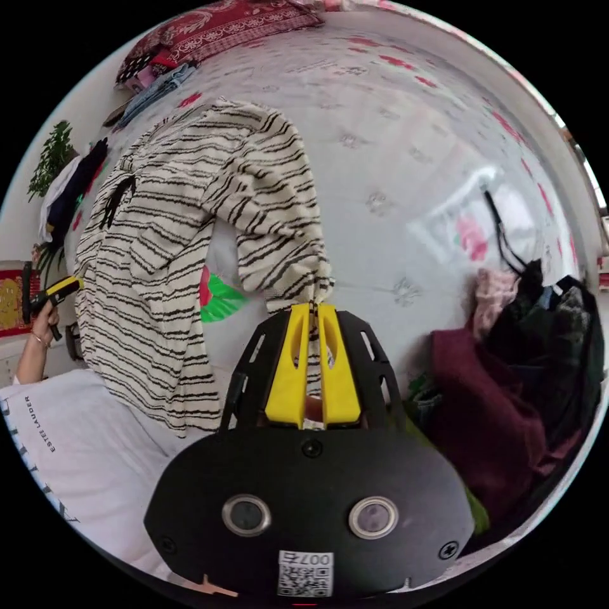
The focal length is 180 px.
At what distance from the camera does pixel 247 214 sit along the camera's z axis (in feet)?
0.765

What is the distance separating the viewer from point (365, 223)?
0.824 feet

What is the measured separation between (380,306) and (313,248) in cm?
13.1

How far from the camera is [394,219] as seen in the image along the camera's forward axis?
24.8 cm

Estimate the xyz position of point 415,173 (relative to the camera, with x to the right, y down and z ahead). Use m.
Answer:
(0.215, -0.258, 0.241)

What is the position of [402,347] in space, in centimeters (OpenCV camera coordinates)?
(15.9, 6.0, 25.8)

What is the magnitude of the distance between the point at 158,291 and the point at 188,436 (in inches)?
12.18

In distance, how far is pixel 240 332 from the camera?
266 mm

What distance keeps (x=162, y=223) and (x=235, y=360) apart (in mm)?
267

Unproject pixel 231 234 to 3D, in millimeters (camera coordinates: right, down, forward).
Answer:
(-113, -119, 258)

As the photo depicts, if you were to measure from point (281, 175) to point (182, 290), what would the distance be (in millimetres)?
248

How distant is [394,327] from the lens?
0.844ft

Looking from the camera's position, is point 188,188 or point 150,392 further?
point 150,392

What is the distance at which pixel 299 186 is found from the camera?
23.8cm

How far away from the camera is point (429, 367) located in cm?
25.8

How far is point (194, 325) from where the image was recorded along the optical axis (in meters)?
0.269

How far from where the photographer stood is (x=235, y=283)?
263mm

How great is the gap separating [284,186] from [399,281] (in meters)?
0.227

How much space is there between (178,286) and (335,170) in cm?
33.0
